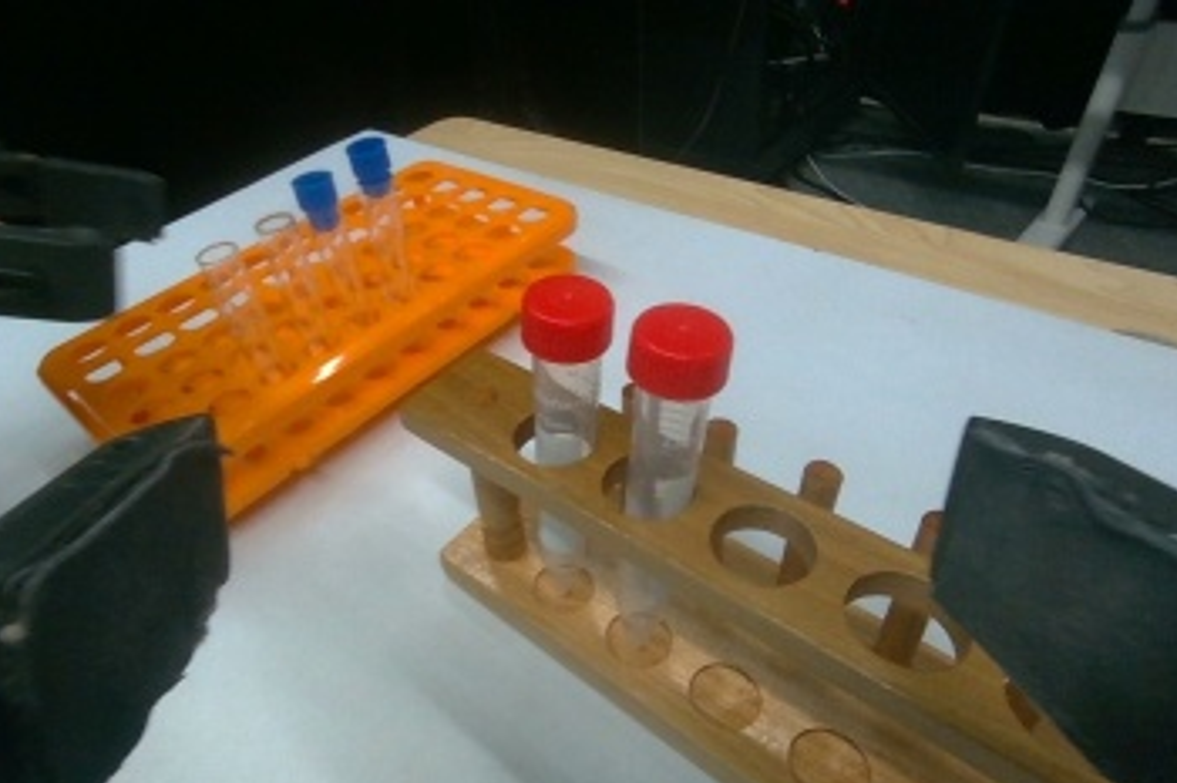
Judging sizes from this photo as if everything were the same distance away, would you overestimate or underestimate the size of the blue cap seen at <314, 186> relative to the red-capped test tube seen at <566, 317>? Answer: underestimate
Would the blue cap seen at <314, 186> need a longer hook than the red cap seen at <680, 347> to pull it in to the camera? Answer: yes
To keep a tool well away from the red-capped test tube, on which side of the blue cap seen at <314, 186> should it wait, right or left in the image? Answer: left
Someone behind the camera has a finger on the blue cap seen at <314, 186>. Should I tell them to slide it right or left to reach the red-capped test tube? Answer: right
